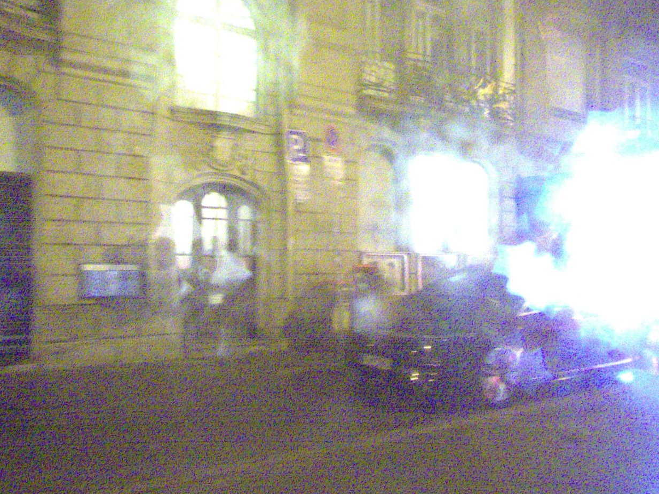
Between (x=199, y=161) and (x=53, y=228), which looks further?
(x=199, y=161)

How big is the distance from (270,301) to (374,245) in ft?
8.91

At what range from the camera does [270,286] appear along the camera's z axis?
347 inches

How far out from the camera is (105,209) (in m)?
7.05

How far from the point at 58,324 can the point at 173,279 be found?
1817mm

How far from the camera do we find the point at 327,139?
7.31 m

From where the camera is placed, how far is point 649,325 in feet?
25.3

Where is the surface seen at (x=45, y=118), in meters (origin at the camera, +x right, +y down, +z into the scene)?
(-3.77, -1.64, 6.62)

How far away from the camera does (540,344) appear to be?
6.22 meters

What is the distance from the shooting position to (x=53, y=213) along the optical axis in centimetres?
665

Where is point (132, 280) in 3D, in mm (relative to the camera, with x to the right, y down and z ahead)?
(-2813, 463, 7214)

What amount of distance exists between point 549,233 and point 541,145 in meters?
2.10

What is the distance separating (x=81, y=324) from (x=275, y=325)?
3.09 metres

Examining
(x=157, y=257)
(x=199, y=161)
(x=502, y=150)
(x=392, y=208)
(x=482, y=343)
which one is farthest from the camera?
(x=502, y=150)

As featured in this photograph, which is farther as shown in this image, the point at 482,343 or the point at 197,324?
the point at 197,324

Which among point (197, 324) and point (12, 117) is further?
point (197, 324)

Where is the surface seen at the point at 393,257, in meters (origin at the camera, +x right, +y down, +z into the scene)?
(1.22, 0.21, 10.45)

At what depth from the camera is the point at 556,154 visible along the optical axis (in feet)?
44.7

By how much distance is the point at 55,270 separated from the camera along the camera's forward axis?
6.65 m

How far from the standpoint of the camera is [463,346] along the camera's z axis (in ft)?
18.0

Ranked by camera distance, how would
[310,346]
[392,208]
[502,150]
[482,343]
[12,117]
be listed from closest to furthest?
[482,343]
[12,117]
[310,346]
[392,208]
[502,150]

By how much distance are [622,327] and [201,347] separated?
226 inches

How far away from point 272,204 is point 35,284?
3.89 meters
